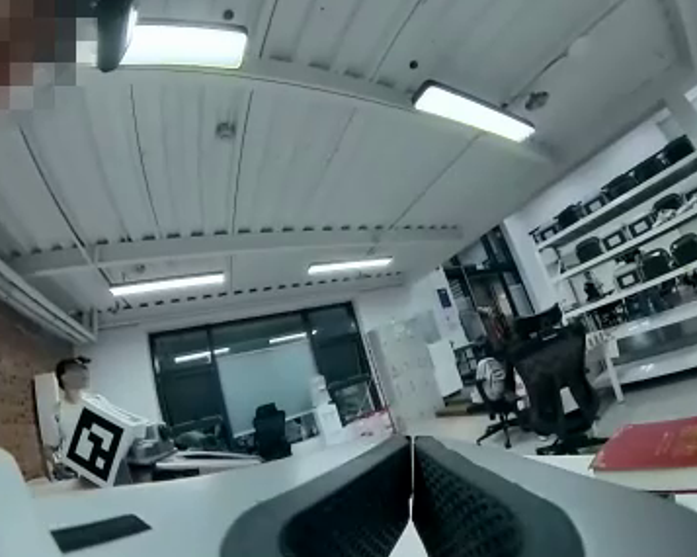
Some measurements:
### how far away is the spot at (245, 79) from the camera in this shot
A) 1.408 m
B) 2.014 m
A

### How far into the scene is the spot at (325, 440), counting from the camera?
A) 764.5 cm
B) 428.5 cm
B

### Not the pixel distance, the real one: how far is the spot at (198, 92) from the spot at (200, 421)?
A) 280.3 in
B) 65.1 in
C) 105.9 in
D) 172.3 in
D

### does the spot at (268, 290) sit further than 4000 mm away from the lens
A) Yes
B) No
A

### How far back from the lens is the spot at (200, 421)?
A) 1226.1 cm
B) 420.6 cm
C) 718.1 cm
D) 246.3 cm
B

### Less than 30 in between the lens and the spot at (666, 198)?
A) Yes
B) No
B

